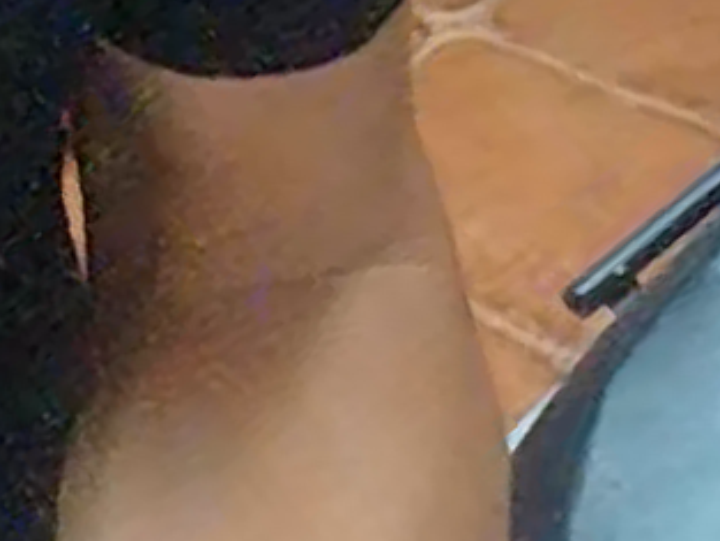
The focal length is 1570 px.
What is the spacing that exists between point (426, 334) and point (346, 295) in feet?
0.060

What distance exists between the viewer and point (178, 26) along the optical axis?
31.0cm

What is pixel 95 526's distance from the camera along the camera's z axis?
0.303 meters

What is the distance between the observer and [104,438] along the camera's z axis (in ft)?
1.020

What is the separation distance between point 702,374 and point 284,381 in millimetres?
391

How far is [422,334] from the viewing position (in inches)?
12.43

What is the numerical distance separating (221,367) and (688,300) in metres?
0.422

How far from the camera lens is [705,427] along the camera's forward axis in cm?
64.3

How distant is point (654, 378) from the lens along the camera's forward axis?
2.178ft

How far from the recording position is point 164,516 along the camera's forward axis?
0.297 meters

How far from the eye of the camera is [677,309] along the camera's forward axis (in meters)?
0.693

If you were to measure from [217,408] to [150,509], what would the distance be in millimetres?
24

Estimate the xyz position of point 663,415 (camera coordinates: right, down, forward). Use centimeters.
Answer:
(12.6, 6.0, 64.8)

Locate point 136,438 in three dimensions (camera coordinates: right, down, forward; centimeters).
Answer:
(-4.4, 3.3, 30.9)

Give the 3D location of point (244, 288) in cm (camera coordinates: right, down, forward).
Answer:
(-2.3, 0.4, 31.4)

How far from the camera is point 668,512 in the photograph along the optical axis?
61.0 cm
